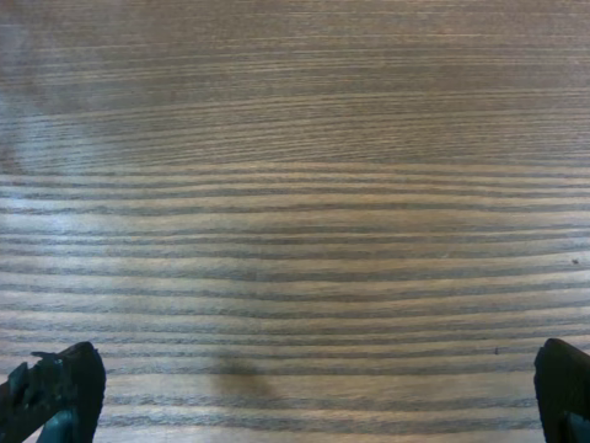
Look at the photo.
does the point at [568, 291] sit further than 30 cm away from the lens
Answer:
No.
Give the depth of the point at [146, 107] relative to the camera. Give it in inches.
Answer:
It's about 7.6 in away.
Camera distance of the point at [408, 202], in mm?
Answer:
It's roughly 182 mm from the lens.
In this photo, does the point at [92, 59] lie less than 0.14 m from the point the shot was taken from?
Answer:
No.
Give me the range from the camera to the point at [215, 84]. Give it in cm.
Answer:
Its depth is about 19.6 cm.
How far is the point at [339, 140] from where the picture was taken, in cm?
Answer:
18.9 cm.
